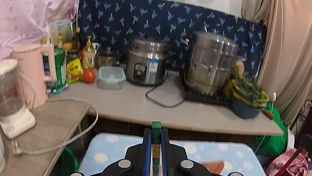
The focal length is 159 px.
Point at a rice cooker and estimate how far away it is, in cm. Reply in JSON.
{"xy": [147, 63], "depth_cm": 85.5}
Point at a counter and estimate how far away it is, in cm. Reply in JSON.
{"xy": [130, 105], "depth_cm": 73.7}
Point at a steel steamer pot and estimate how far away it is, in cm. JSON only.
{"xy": [212, 64], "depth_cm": 76.5}
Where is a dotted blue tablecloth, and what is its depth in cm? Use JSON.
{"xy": [109, 156], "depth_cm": 49.6}
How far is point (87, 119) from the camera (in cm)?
77.2
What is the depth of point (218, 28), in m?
1.03
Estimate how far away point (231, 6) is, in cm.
105.1
